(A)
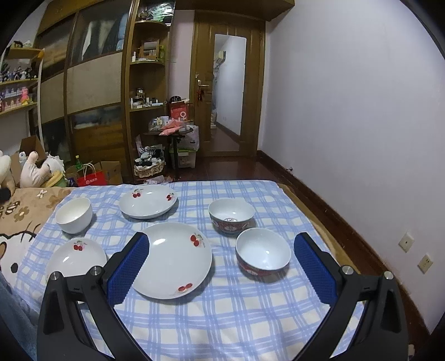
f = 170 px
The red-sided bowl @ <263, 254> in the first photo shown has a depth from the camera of 34.2 cm.
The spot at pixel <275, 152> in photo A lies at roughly 195.6 cm from the camera.
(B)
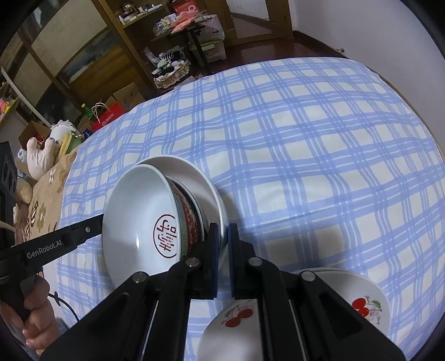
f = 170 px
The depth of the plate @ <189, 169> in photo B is 14.5 cm.
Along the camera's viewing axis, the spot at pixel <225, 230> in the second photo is 11.7 cm out.
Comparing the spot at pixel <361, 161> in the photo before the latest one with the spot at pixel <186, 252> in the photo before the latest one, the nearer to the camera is the spot at pixel <186, 252> in the photo before the latest one.
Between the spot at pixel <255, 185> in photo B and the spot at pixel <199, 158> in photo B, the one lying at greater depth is the spot at pixel <199, 158> in photo B.
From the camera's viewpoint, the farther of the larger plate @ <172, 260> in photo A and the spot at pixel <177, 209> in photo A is the spot at pixel <177, 209> in photo A.
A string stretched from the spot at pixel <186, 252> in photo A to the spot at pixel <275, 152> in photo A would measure 184.4 cm.
